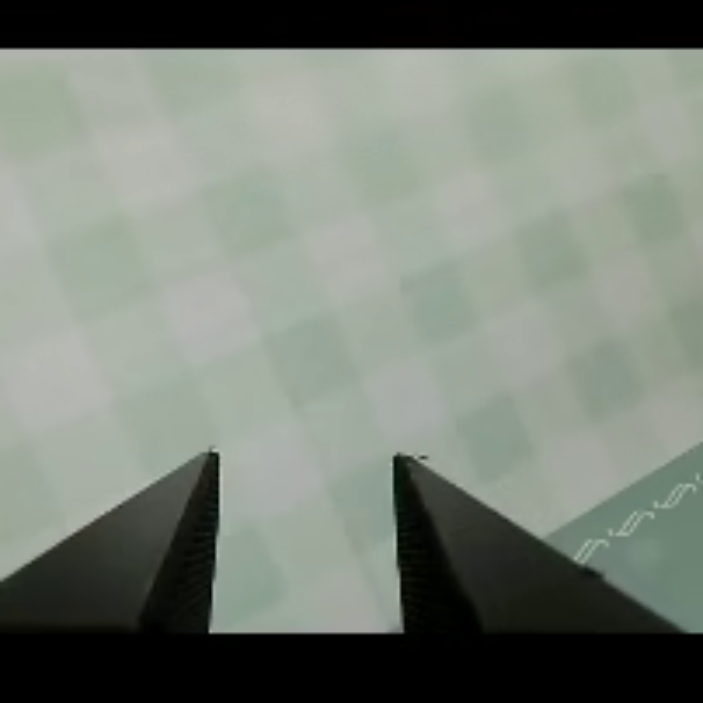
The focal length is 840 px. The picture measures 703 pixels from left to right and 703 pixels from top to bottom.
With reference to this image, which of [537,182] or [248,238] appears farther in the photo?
[537,182]

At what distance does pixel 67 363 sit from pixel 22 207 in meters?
0.073

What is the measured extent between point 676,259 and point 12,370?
0.378m

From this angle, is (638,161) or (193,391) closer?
(193,391)

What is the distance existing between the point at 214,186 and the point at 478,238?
147mm

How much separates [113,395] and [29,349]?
0.041 metres

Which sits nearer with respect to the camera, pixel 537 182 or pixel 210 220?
pixel 210 220

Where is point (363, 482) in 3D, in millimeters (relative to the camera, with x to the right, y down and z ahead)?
(6, 65, 414)

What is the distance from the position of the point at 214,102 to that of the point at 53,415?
0.170 m

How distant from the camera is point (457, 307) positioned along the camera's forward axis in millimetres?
446

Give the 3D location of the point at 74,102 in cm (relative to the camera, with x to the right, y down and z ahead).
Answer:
(-12.8, -11.5, 38.1)

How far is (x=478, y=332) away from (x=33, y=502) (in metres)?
0.238

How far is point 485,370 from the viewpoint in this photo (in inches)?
17.65

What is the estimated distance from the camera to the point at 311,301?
0.415m

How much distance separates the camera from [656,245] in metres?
0.503

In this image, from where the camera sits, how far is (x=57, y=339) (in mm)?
367

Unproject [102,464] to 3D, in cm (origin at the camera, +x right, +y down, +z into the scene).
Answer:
(-11.1, 5.0, 36.7)

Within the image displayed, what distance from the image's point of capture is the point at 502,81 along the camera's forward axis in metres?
0.476

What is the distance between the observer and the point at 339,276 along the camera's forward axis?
422 mm

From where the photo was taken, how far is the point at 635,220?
0.499m

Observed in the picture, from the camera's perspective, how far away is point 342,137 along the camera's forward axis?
433mm
